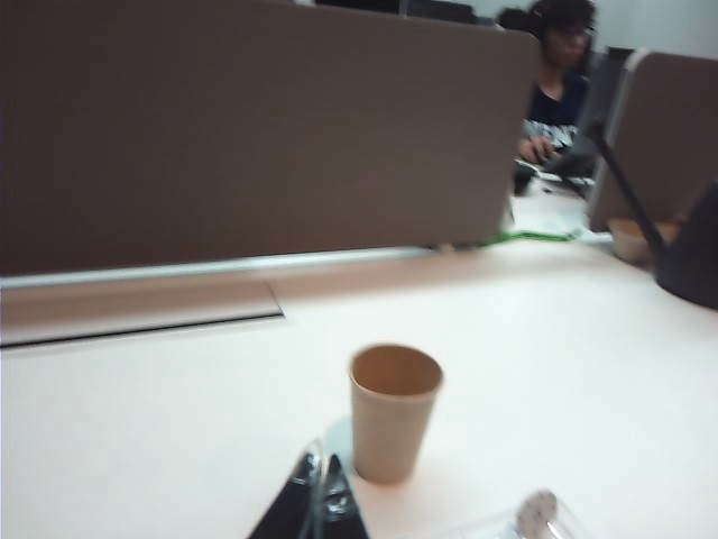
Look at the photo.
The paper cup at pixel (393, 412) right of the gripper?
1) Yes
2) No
1
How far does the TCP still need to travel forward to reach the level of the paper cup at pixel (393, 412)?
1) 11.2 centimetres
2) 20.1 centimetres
2
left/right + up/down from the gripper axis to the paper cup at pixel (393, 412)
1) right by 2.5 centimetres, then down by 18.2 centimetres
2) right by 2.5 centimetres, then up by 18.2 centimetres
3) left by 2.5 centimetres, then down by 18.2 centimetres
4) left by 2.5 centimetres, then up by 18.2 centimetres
1
